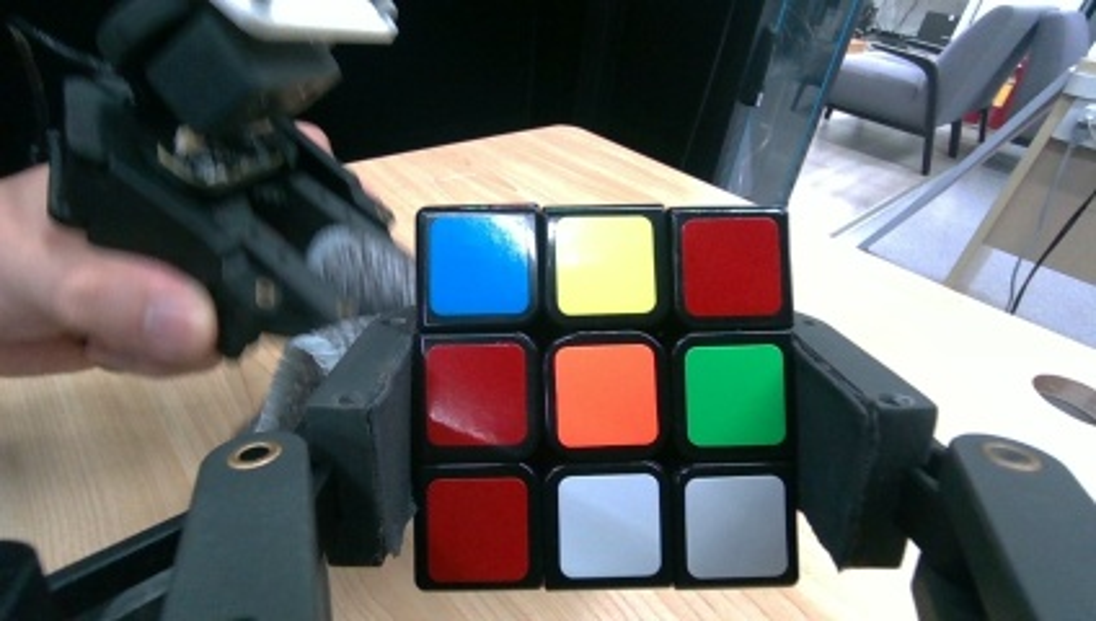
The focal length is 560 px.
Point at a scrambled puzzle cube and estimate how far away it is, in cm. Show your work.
Pixel: (606, 381)
Opposite edges: (602, 204), (607, 587)
Span in pixels = √((607 − 602)² + (587 − 204)²) = 383 px
True span ≈ 5.8 cm
Depth = focal length × true span / span in pixels = 560 × 5.8 / 383 = 8.5 cm
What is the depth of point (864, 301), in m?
0.43
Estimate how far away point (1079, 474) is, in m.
0.30
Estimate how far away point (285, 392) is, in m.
0.15
